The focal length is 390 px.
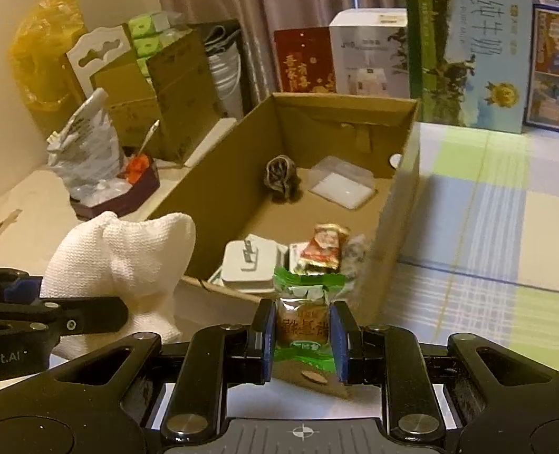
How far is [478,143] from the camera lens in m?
0.583

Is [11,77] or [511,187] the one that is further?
[11,77]

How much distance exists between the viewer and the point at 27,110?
1413mm

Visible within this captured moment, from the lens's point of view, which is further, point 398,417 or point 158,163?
point 158,163

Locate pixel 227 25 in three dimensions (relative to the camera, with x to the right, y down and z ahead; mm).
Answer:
(-239, -884, 1563)

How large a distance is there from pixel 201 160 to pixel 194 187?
3.3 cm

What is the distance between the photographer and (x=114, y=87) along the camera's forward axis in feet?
3.907

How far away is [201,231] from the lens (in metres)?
0.450

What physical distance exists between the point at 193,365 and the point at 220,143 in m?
0.405

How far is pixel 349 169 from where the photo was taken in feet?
1.775

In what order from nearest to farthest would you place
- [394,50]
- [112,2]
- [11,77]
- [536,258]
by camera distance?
[536,258]
[394,50]
[11,77]
[112,2]

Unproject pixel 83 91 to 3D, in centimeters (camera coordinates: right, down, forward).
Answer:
(-74.5, -50.1, 129.0)

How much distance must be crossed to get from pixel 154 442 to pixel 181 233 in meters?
0.161

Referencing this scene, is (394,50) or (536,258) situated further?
(394,50)

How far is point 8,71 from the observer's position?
1270mm

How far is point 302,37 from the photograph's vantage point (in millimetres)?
649

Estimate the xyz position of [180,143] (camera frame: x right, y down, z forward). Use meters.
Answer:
(-0.352, -0.294, 1.342)

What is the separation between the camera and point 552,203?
0.448 meters

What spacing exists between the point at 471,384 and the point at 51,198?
1.532 metres

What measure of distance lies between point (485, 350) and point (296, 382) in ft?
0.948

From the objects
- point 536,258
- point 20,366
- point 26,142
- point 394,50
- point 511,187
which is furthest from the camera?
point 26,142

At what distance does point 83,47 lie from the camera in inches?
50.74

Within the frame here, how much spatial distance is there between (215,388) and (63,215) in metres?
1.339
